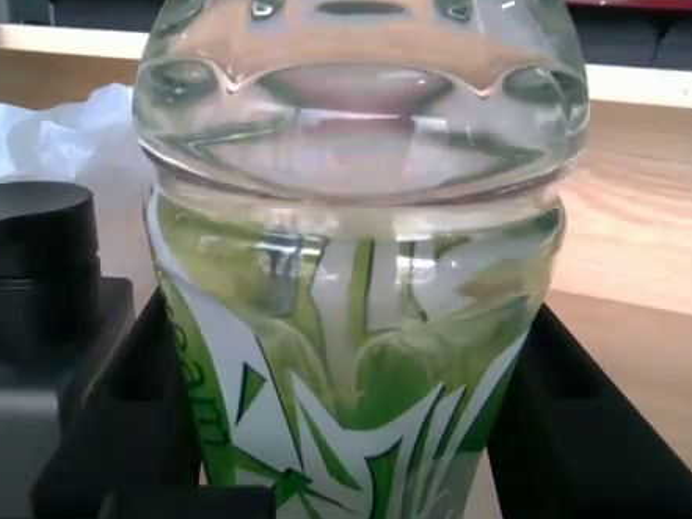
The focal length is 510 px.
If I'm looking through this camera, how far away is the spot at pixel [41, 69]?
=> 43.6 centimeters
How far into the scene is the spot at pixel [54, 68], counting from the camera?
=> 43.4 centimeters
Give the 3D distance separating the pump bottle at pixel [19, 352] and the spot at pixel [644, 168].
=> 42.7 centimeters
